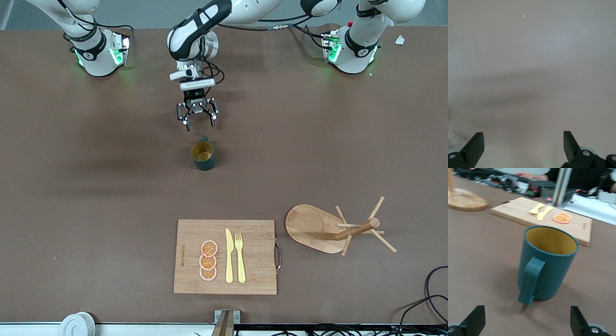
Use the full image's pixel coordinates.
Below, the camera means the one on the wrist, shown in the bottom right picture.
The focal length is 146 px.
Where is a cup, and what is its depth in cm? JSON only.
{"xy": [548, 264], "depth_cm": 18.8}
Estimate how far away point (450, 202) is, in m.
0.465
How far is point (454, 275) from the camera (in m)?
0.244
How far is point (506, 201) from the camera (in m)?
0.603
